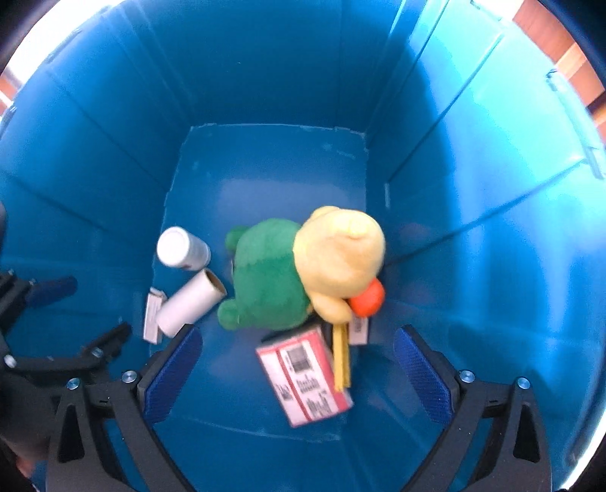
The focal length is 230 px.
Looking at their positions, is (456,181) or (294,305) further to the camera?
(294,305)

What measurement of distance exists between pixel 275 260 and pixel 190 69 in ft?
0.969

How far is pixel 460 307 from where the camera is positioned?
12.3 cm

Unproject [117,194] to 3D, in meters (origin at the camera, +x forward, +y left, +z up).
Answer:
(0.210, 0.224, 0.072)

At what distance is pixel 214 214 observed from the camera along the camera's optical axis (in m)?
0.317

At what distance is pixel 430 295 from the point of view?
16.0 centimetres

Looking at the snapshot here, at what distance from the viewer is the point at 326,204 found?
12.52 inches

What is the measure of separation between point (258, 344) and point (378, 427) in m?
0.185

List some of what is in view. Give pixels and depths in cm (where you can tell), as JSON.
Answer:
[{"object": "bin floor", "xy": [264, 177]}, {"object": "plush toy", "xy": [273, 276], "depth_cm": 21.4}]

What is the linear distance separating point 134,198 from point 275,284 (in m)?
0.224

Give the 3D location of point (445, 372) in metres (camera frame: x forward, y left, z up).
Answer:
(0.068, -0.054, -0.045)

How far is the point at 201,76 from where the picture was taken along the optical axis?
236mm

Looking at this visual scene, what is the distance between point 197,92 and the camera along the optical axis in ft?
0.869

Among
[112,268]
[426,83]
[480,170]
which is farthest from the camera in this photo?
[112,268]

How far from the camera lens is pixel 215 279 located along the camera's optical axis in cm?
30.1

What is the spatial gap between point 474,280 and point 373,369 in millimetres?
165

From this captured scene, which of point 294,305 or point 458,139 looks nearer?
point 458,139

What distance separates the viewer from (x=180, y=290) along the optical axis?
280mm
